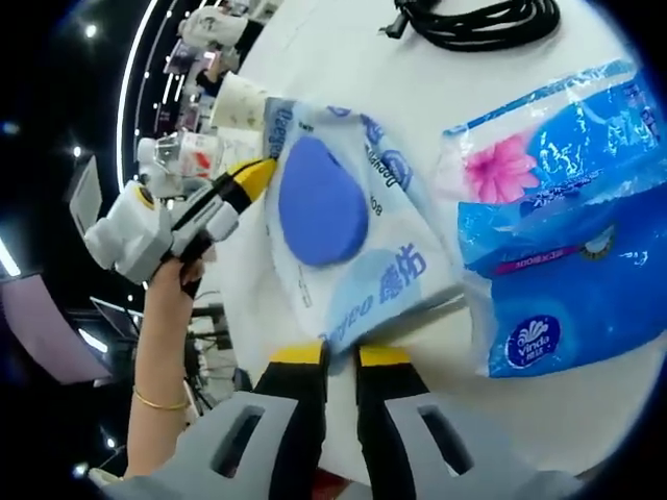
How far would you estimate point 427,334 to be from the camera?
0.300 ft

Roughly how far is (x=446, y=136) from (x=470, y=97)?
0.084 ft

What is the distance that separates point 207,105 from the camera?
94.26 inches

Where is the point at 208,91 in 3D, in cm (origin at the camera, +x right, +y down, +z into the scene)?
(-136.0, -162.9, 160.1)

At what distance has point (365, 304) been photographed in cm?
10.3

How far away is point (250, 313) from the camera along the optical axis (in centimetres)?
27.8

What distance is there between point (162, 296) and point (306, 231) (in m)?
0.148

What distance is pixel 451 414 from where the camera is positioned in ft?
0.159

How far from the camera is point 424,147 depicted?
0.094 metres

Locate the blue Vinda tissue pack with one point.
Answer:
(558, 260)

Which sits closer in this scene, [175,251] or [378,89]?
[378,89]

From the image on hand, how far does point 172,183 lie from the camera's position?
2.566 meters

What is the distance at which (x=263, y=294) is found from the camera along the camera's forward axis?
23.9cm

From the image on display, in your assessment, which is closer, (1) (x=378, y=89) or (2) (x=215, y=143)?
(1) (x=378, y=89)

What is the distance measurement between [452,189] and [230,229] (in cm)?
17.5

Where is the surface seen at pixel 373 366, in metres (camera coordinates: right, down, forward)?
(0.015, 0.051, 0.084)

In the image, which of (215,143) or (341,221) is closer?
(341,221)

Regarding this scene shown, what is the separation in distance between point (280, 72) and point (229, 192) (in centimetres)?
22.1
